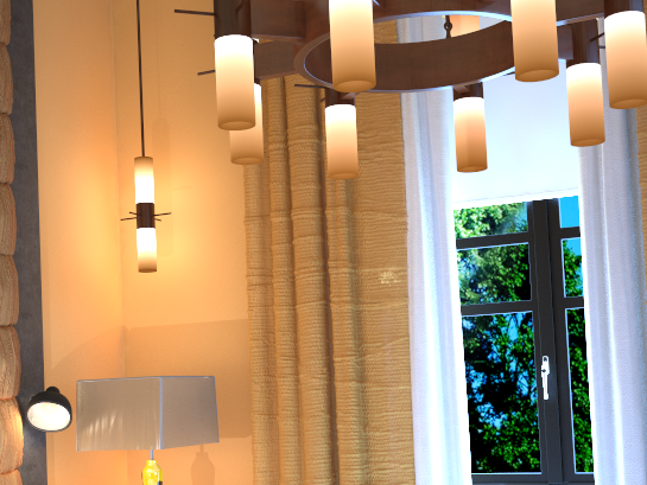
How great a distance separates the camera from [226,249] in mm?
4928

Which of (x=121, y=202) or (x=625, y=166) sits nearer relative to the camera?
(x=625, y=166)

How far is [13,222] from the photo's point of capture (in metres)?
4.26

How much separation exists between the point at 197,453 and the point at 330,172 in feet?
7.43

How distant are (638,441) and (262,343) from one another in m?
1.60

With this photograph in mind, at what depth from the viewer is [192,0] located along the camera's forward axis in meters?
5.15

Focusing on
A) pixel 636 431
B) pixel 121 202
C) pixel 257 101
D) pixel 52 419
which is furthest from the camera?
pixel 121 202

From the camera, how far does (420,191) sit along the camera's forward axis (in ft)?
14.6

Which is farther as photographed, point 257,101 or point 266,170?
point 266,170

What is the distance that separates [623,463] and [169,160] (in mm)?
2505

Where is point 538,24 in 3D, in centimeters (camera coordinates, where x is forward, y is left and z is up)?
(216, -42, 43)

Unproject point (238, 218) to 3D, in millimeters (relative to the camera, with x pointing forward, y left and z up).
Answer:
(4924, 400, 110)

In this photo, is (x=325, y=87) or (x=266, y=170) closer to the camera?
(x=325, y=87)

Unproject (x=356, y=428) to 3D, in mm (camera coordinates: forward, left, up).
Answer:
(4370, -140, -779)

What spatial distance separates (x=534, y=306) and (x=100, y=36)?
8.07 ft

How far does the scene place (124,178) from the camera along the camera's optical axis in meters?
5.19

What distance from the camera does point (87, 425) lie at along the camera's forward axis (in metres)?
4.30

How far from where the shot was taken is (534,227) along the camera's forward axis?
15.2ft

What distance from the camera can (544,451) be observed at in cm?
452

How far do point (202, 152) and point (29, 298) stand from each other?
3.77 feet

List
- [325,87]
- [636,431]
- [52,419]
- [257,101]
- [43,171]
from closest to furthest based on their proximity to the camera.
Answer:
[257,101] → [325,87] → [636,431] → [52,419] → [43,171]

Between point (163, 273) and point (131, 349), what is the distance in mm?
406

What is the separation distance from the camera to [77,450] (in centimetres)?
429
